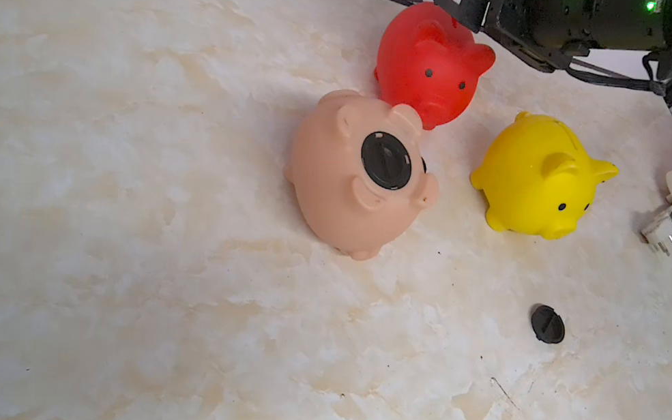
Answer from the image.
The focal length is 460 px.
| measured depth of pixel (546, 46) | 35 centimetres |
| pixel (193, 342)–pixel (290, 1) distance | 38 centimetres |
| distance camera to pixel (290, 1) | 54 centimetres |
